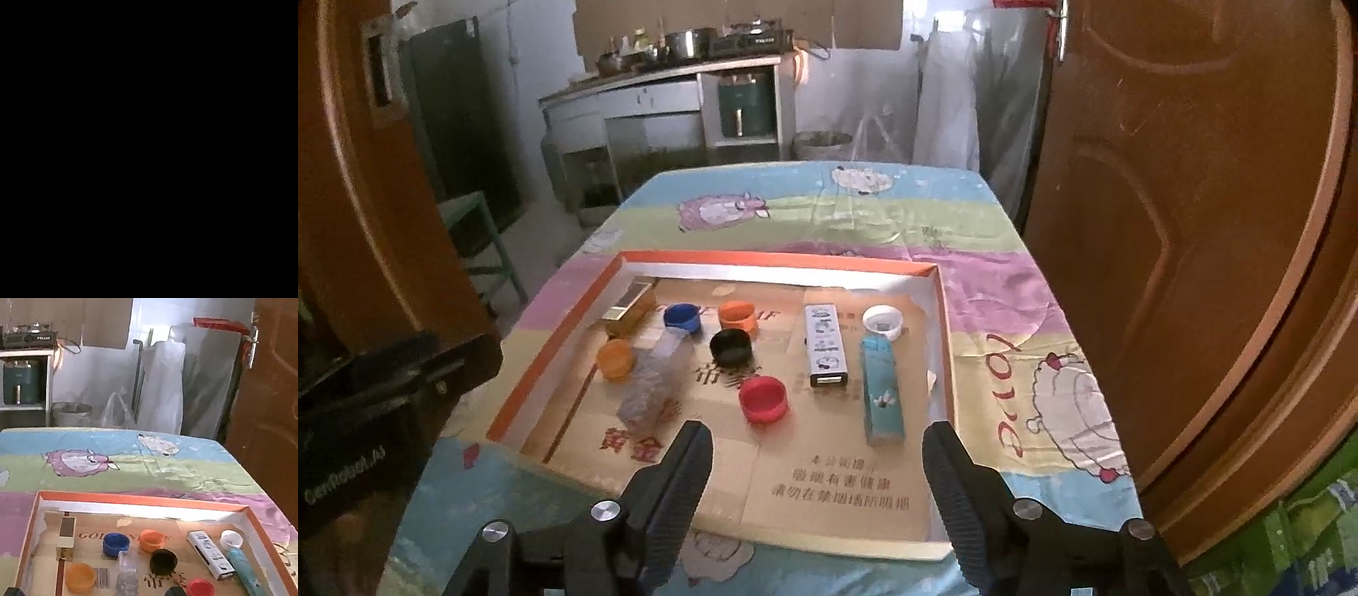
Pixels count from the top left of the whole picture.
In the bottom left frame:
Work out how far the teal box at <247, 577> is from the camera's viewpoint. 28.4 centimeters
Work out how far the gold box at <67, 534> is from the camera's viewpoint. 27.7 centimeters
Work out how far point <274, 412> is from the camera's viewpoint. 92.4 centimeters
